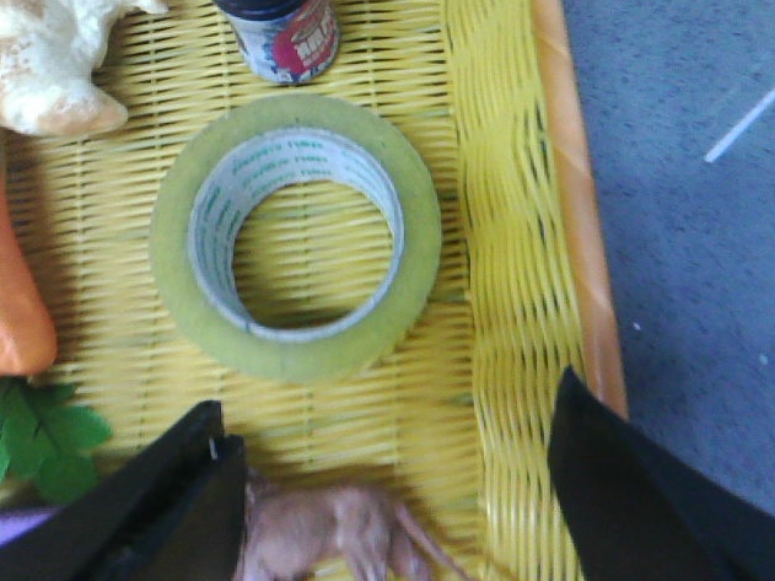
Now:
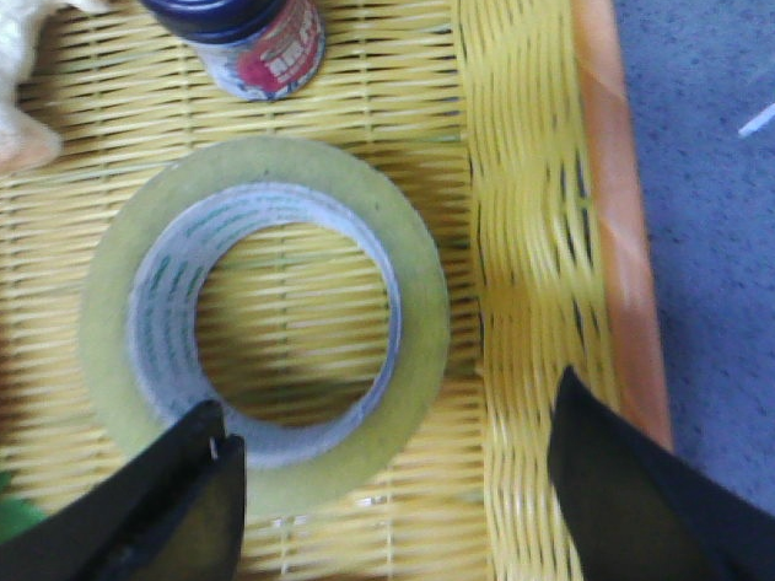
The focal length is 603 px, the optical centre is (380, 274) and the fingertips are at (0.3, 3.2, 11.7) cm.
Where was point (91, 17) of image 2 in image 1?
[151, 21]
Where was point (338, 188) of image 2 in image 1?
[353, 131]
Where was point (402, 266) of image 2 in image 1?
[403, 189]
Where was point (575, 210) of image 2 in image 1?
[536, 144]
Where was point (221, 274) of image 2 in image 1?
[254, 222]
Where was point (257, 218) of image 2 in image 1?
[286, 169]
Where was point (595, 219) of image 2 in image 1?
[551, 147]
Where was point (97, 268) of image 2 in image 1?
[164, 193]
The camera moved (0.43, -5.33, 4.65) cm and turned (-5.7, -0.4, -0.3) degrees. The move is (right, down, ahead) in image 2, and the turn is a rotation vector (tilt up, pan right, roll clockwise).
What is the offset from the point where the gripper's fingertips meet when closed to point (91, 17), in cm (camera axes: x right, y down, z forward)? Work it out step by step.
In image 1: (151, 21)
Lens distortion: small
Without the rotation = (151, 21) rotated by (5.7, 0.4, 0.3) degrees = (146, -53)
Disparity in y = -53 - 17 = -70 px
Pixels from centre = -53 - 274 = -327 px
Depth = (focal length * move down - pixels from centre * move ahead) / disparity = (603 * (-5.33) - (-327) * 4.65) / (-70) = (-3213.99 - (-1520.55)) / (-70) = -1693.44 / (-70) = 24.2 cm
Right of the camera ~ -11.4 cm
Down from the camera ~ -10.1 cm
From the fingertips = (right, down, depth) - fingertips = (-11.4, -10.1, 24.2) - (0.3, 3.2, 11.7) = (-11.7, -13.3, 12.5) cm
Between the fingers? no
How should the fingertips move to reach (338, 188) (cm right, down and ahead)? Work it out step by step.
In image 1: (353, 131)
Lens distortion: small
Without the rotation = (353, 131) rotated by (5.7, 0.4, 0.3) degrees = (357, 66)
Disparity in y = 66 - 188 = -122 px
Pixels from centre = 66 - 274 = -208 px
Depth = (focal length * move down - pixels from centre * move ahead) / disparity = (603 * (-5.33) - (-208) * 4.65) / (-122) = (-3213.99 - (-967.2)) / (-122) = -2246.79 / (-122) = 18.4 cm
Right of the camera = (x - centre x) * depth / focal length = (338 - 380) * 18.4 / 603 = -1.3 cm
Down from the camera = (y - centre y) * depth / focal length = (188 - 274) * 18.4 / 603 = -2.6 cm
From the fingertips = (right, down, depth) - fingertips = (-1.3, -2.6, 18.4) - (0.3, 3.2, 11.7) = (-1.6, -5.8, 6.7) cm
Between the fingers? no
